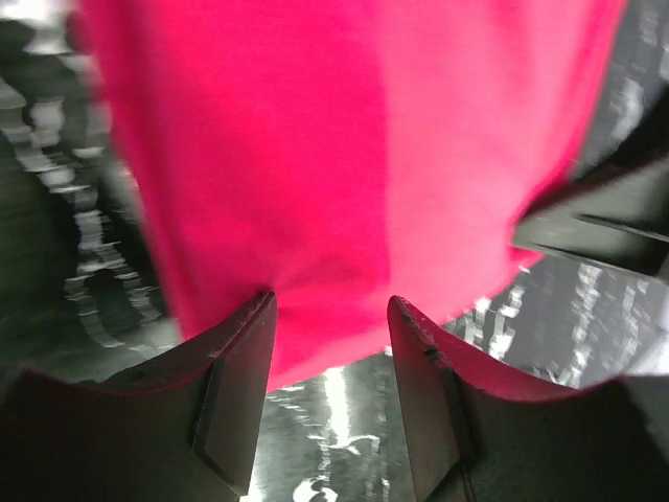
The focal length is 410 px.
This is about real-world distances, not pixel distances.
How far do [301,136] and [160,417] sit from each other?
0.334 ft

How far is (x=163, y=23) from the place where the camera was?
10.6 cm

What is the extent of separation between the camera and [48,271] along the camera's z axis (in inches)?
4.64

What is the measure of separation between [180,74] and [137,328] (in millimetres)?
84

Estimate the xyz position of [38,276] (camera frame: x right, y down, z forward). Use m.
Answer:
(-0.086, 0.006, 0.117)

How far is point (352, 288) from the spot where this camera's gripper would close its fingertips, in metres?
0.023

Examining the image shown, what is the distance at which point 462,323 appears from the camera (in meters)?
0.259

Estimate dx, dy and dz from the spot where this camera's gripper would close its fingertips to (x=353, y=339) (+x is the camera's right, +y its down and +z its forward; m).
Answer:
(0.010, 0.018, 0.031)

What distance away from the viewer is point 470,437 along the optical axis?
0.063 m

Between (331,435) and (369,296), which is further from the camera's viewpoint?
(331,435)

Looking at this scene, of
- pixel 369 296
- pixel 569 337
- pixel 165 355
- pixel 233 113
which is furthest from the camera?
pixel 569 337

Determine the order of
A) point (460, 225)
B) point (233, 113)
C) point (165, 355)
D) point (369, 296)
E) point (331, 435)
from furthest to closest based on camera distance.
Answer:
point (331, 435), point (460, 225), point (369, 296), point (233, 113), point (165, 355)

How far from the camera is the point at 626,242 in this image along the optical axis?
8.43 inches

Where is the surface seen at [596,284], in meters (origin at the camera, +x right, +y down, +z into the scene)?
(0.243, 0.028, 0.376)

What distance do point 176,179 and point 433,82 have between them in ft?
0.337

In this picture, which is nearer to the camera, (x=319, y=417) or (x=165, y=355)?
(x=165, y=355)

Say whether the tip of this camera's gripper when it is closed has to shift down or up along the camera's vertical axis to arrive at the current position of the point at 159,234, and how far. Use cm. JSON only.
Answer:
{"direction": "up", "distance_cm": 2.6}

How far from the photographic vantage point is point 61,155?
0.111 meters

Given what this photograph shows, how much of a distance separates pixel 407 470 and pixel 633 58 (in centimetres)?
32.6

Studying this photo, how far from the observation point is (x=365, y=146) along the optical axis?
0.152m

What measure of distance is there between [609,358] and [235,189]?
52.2 centimetres

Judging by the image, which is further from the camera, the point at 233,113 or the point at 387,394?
the point at 387,394

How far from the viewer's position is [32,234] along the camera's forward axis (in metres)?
0.113

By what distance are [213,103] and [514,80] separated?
0.433 feet

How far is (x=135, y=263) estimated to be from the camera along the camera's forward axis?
0.430ft

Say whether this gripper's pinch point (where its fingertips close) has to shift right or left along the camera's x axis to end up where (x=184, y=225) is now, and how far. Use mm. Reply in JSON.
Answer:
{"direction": "left", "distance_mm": 46}

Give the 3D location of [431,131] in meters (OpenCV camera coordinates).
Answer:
(0.039, -0.051, 0.166)
